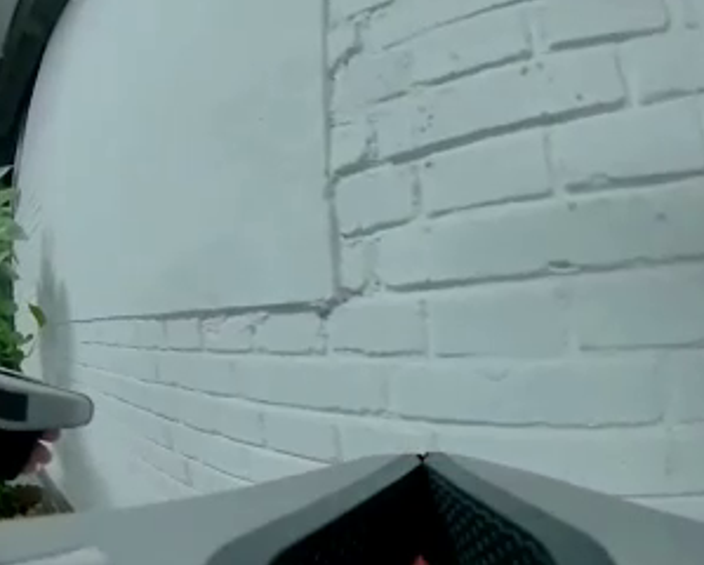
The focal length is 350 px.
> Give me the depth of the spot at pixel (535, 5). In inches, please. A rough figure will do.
Approximately 10 inches.
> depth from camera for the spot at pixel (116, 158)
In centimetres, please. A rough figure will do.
Around 75 centimetres.
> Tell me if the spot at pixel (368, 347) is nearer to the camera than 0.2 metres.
no
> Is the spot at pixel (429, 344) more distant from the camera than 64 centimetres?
no
